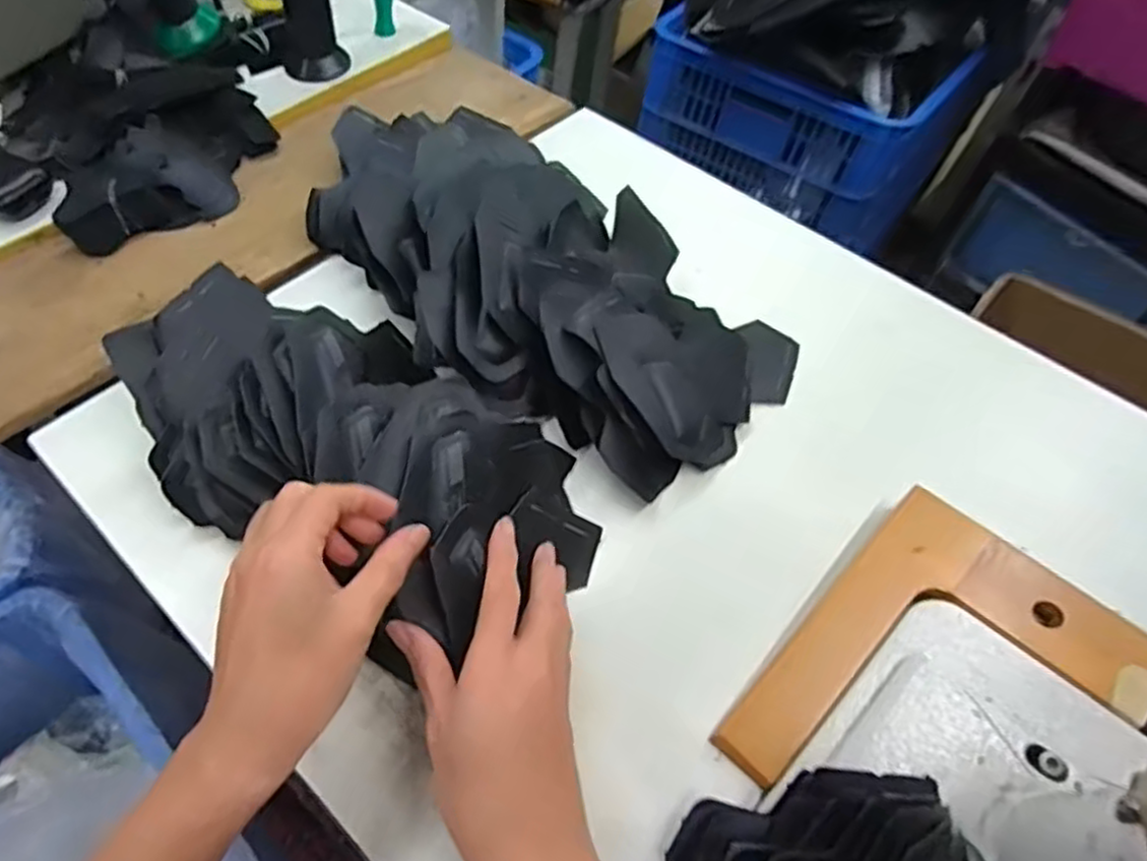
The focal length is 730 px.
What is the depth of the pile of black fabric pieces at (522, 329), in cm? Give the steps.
Edges: (335, 124), (786, 401)
True span ≈ 35.5 cm
Span in pixels = √((786 - 335)² + (401 - 124)²) = 529 px
Distance from the camera = focal length · true span / span in pixels = 730 · 35.5 / 529 = 49.0 cm
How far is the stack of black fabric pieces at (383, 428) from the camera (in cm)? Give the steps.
Edges: (115, 330), (579, 589)
True span ≈ 29.5 cm
Span in pixels = √((579 - 115)² + (589 - 330)²) = 531 px
Distance from the camera = focal length · true span / span in pixels = 730 · 29.5 / 531 = 40.6 cm
